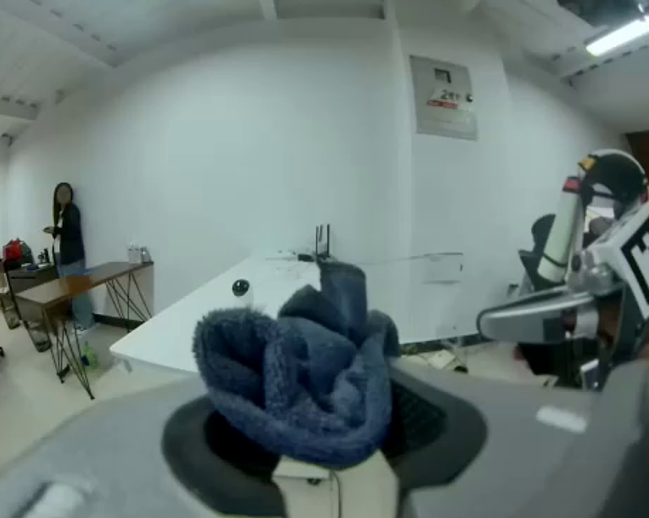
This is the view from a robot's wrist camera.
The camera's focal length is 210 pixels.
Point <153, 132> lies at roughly 1.25 meters from the camera.
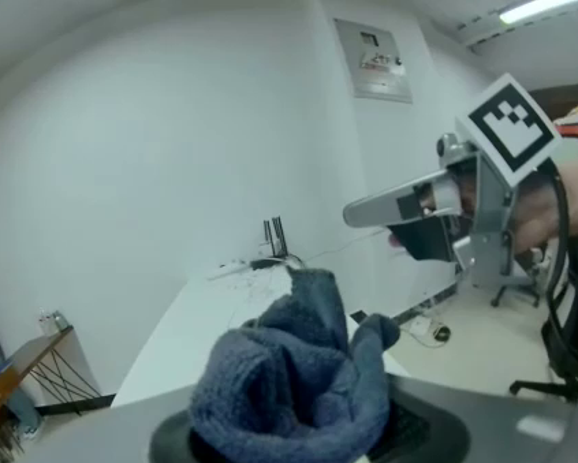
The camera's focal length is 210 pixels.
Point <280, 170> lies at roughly 1.19 meters from the camera.
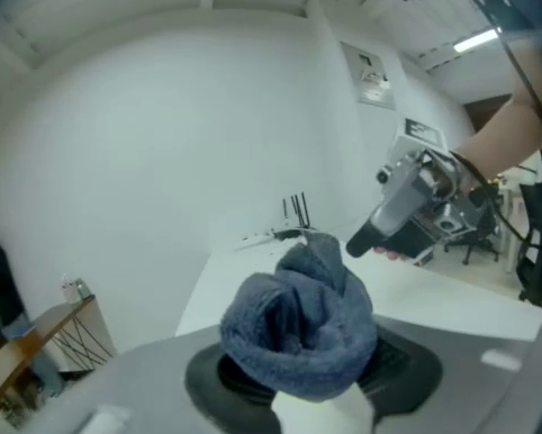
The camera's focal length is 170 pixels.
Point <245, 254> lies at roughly 0.79 meters from the camera.
